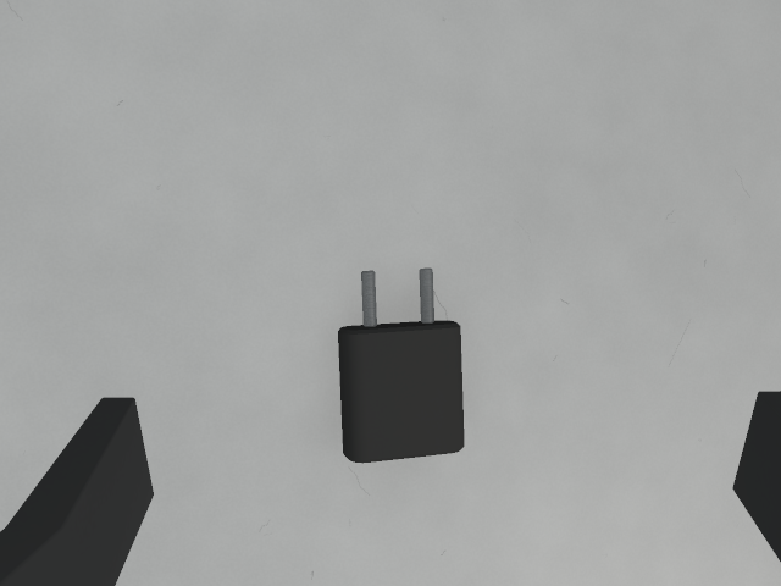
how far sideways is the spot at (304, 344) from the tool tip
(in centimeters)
3.6 cm to the left
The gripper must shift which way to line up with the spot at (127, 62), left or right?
Left
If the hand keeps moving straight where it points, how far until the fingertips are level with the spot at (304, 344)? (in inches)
3.8 in
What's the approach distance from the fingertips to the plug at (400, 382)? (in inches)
3.3 in
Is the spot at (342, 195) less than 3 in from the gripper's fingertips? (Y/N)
N
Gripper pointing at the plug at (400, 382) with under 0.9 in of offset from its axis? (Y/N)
N
